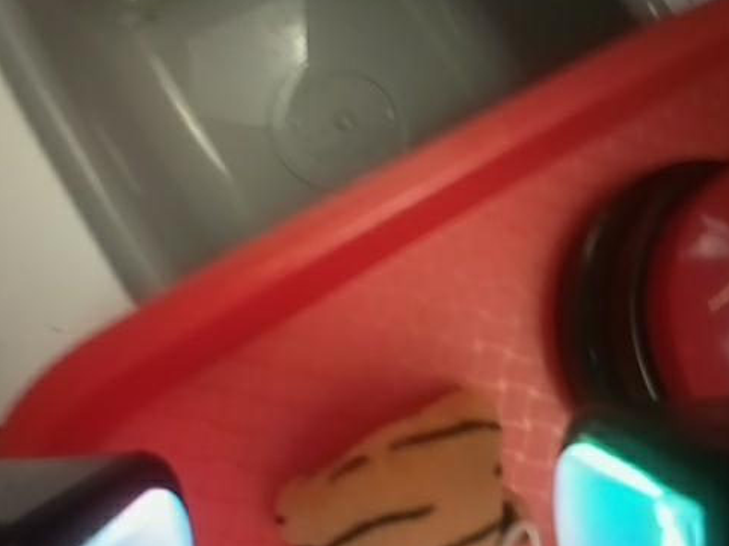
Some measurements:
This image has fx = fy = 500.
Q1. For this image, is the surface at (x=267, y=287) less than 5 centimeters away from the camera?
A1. Nope

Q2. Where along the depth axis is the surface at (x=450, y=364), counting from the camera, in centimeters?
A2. Depth: 12.5 centimeters.

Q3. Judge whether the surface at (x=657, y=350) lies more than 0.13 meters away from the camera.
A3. Nope

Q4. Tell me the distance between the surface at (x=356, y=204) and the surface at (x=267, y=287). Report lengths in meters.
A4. I'd say 0.028 meters.

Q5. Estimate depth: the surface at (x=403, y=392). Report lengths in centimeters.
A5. The surface at (x=403, y=392) sits about 12.3 centimeters away.

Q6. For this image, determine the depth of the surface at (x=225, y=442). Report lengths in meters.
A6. The surface at (x=225, y=442) sits about 0.121 meters away.

